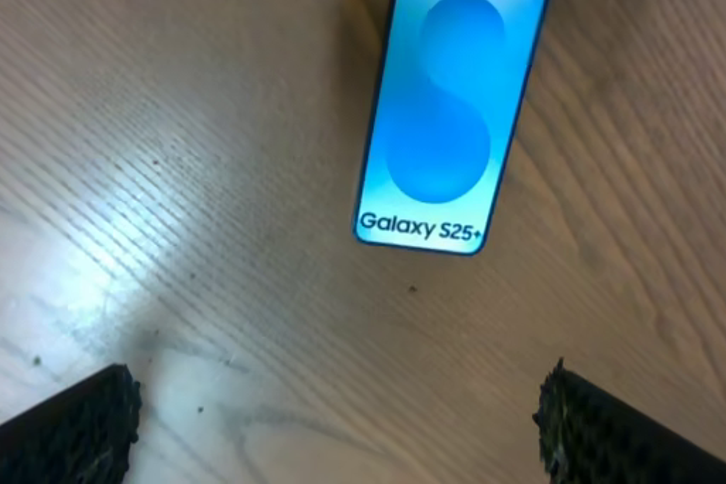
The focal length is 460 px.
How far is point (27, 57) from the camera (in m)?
0.209
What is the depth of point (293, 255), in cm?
25.4
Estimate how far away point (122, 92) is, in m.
0.218
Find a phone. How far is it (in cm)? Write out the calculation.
Location: (463, 26)
Edges: (376, 94), (515, 118)
Span in the image = sqrt((515 - 376)^2 + (118 - 94)^2) = 141 px
Real span: about 7.3 cm
Depth = focal length * real span / span in the image = 460 * 7.3 / 141 = 23.8 cm
